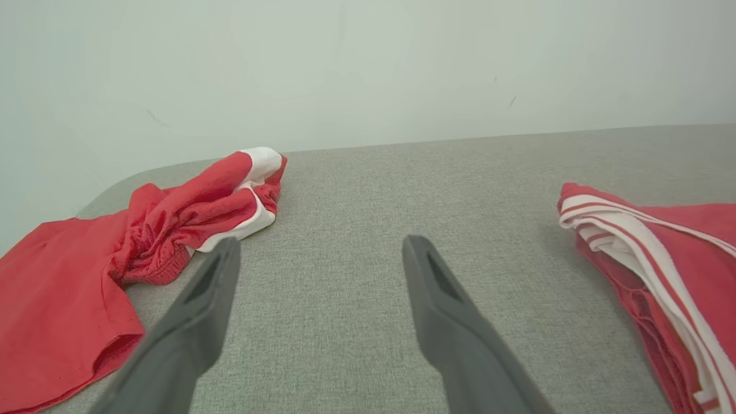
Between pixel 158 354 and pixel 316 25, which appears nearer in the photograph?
pixel 158 354

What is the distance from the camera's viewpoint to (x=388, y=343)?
0.235m

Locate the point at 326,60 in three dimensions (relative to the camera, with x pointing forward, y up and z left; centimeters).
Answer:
(62.9, 22.5, 6.5)

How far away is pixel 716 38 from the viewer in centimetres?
67.5

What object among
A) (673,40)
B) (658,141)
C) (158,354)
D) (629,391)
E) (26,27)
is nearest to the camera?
(158,354)

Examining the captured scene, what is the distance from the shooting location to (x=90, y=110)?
619mm

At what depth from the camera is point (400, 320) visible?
24.7 centimetres

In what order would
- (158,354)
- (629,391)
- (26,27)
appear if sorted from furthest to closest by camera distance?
(26,27), (629,391), (158,354)

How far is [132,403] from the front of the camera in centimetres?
5.8

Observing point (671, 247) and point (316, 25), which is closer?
point (671, 247)

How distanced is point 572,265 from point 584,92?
0.507 m

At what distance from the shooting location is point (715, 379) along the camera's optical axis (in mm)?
190

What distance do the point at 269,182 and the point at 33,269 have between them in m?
0.217

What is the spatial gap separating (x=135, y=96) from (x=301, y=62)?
0.901ft

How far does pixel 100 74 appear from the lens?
0.598 meters

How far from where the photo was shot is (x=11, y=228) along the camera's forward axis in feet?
2.284

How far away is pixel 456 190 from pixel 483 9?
0.376 metres

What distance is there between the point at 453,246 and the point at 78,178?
0.695 metres

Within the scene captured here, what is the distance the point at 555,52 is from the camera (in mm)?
660

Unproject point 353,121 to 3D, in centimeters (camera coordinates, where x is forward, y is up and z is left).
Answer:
(67.5, 14.0, 2.5)

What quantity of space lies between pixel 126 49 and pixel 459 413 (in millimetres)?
703

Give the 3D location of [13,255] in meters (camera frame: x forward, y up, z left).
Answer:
(0.322, -0.043, 0.325)

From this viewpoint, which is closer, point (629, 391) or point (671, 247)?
point (629, 391)
